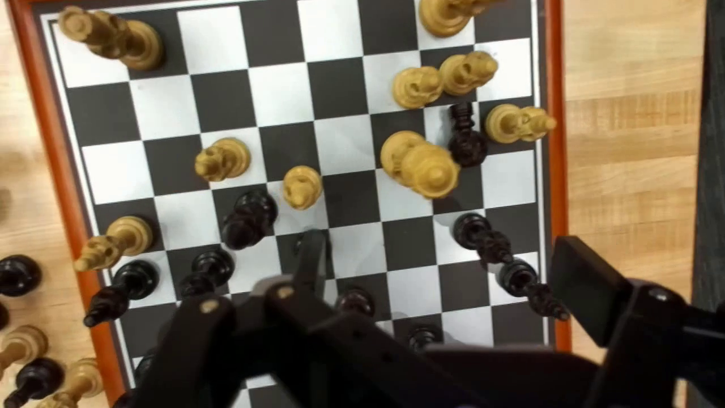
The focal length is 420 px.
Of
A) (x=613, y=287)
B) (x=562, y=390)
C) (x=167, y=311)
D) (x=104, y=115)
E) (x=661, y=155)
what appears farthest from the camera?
(x=661, y=155)

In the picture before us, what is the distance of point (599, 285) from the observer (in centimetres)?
12.8

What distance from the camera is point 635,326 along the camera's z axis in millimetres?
93

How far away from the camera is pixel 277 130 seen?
289mm

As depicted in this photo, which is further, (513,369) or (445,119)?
(445,119)

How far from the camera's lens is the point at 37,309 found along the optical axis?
315 mm

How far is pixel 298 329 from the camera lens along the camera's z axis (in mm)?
98

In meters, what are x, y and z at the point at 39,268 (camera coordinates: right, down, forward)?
(-0.241, 0.047, 0.310)

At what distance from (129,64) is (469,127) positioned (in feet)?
0.739

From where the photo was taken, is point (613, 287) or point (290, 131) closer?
point (613, 287)

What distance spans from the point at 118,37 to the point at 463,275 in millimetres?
271

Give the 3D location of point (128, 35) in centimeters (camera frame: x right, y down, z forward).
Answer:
(-13.1, -9.4, 23.1)

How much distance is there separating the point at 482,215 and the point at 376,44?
0.145 m

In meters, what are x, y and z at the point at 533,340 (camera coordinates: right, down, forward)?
(0.137, 0.109, 0.335)

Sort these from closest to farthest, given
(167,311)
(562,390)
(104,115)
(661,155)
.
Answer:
(562,390) → (104,115) → (167,311) → (661,155)

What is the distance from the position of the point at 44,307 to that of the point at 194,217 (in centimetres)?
14.2

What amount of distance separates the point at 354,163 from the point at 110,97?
0.169 metres

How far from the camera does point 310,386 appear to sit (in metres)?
0.098

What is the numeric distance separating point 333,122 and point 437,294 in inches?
6.02

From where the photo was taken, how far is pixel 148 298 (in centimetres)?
30.2

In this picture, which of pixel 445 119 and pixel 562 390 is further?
pixel 445 119

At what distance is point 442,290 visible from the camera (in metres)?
0.321

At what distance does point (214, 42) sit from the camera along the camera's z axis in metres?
0.276
